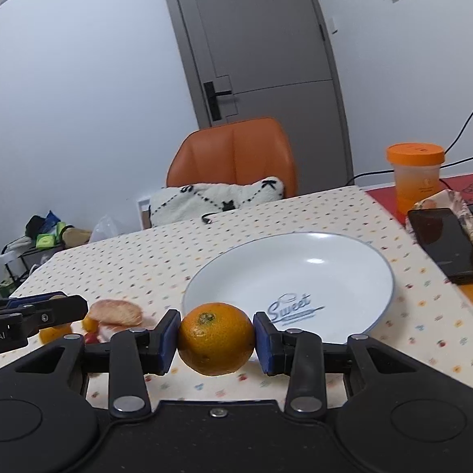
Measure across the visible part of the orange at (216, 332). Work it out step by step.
Physical size ≈ 3.2 cm
Edge pixels: (216, 302), (216, 376)
Apparent size = 376 − 302 = 74 px
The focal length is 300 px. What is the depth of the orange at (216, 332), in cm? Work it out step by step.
Distance from the camera = focal length × physical size ÷ apparent size = 300 × 3.2 ÷ 74 = 13.0 cm
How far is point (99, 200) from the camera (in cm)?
189.6
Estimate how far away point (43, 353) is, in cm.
7.5
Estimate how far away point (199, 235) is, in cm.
55.4
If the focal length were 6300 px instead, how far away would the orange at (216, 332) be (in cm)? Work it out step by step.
Distance from the camera = focal length × physical size ÷ apparent size = 6300 × 3.2 ÷ 74 = 272.4 cm
